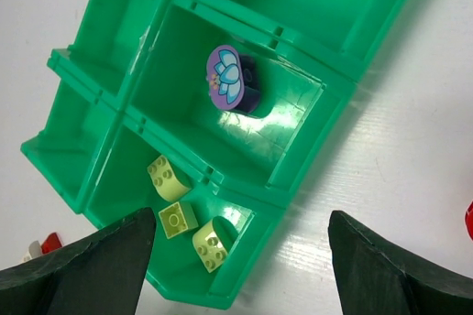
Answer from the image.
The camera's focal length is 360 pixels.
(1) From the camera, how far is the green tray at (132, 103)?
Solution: 343 mm
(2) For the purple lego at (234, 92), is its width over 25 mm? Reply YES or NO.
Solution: YES
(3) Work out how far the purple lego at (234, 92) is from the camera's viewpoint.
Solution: 338 mm
